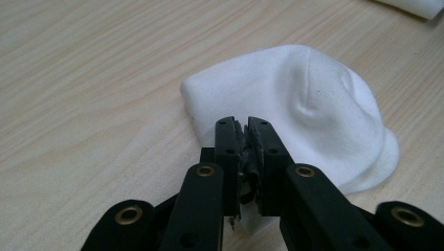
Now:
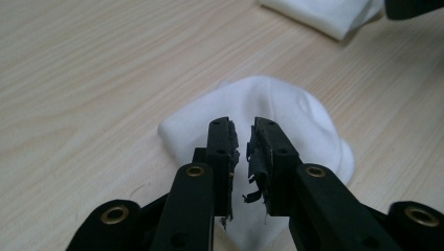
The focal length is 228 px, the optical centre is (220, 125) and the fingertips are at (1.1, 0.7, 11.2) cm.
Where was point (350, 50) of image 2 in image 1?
[440, 31]
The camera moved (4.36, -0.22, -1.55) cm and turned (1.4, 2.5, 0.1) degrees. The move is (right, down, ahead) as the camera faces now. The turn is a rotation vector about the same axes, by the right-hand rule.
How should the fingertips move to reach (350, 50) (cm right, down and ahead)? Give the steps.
Same point in image 1: (440, 31)
Lens distortion: small
Without the rotation = (440, 31) rotated by (-1.4, -2.5, -0.1) degrees = (419, 41)
Parallax in x = 419 - 350 = 69 px
Pixels from centre = 419 - 220 = 199 px
Depth = (focal length · move right - pixels from centre · move ahead) / parallax = (228 · 4.36 - 199 · (-1.55)) / 69 = (994.08 - (-308.45)) / 69 = 1302.53 / 69 = 18.9 cm
Right of the camera = (x - centre x) · depth / focal length = (350 - 220) · 18.9 / 228 = 10.8 cm
Down from the camera = (y - centre y) · depth / focal length = (50 - 125) · 18.9 / 228 = -6.2 cm
From the fingertips = (right, down, depth) - fingertips = (10.8, -6.2, 18.9) - (1.1, 0.7, 11.2) = (9.7, -6.9, 7.7) cm
Between the fingers? no
